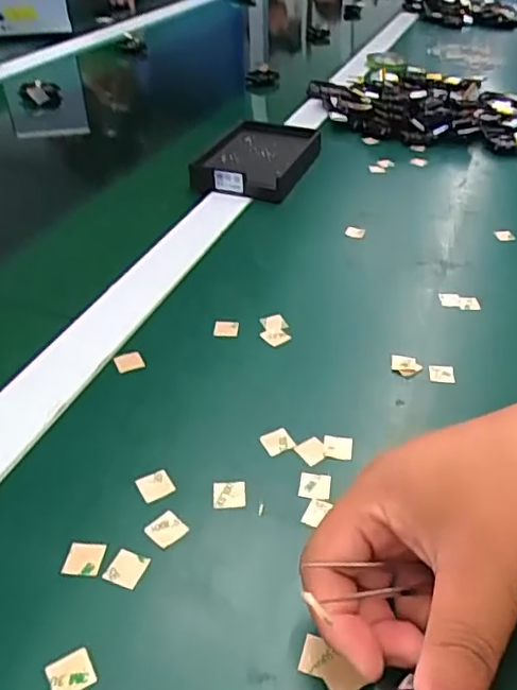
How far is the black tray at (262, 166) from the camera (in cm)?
61.4
